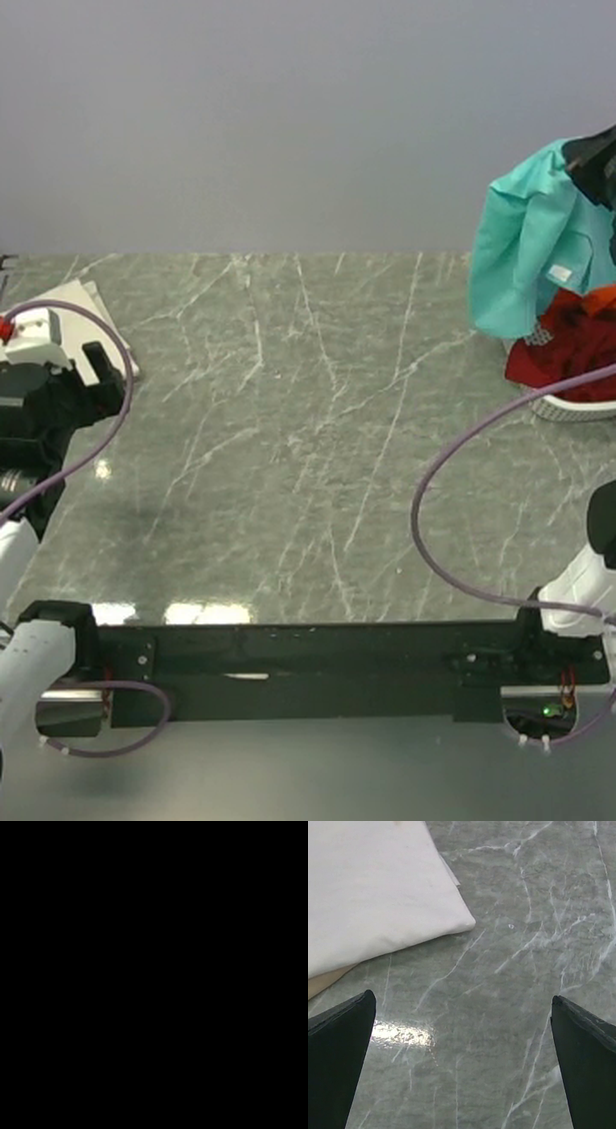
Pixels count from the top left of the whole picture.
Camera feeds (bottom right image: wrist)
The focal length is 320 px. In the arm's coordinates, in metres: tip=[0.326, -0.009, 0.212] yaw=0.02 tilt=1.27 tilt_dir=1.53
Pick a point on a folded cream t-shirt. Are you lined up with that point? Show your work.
Folded cream t-shirt: pixel (315, 874)
Where the gripper would land if it went straight down: (433, 1050)
Error right in the image ≈ -0.133 m
Error up in the image ≈ 0.163 m
Image right, in the arm's axes = (cos(yaw), sin(yaw)) = (cos(0.02), sin(0.02)) = (1.000, 0.020)
Image up, in the arm's axes = (-sin(yaw), cos(yaw)) = (-0.020, 1.000)
Move = error right × image right + error up × image up = -0.133 × (1.000, 0.020) + 0.163 × (-0.020, 1.000) = (-0.136, 0.160) m
New position = tip + move = (0.326, -0.009) + (-0.136, 0.160) = (0.190, 0.151) m
Length of the move = √((-0.136)² + 0.160²) = 0.210 m
Lined up (within 0.02 m)? 0.210 ≥ 0.02, so no
